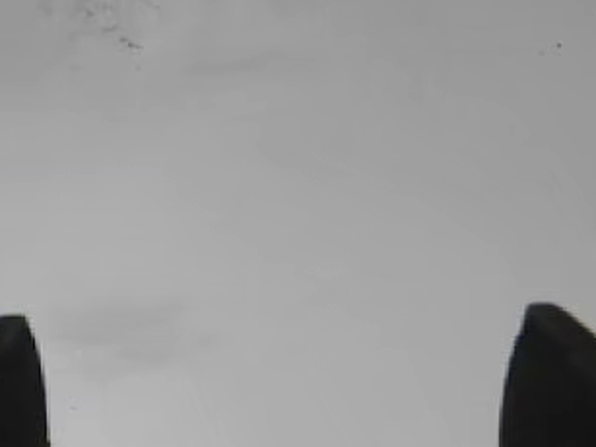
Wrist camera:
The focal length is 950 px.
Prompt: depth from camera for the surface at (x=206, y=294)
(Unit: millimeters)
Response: Approximately 370mm

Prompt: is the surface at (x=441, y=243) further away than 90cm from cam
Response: No

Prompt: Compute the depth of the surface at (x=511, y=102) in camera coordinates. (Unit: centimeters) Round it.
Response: Approximately 43cm

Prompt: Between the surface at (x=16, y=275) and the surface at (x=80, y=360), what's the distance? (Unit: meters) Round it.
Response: Approximately 0.05m

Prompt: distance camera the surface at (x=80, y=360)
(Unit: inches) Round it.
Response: Approximately 14in

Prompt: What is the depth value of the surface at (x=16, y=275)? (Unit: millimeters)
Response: Approximately 373mm

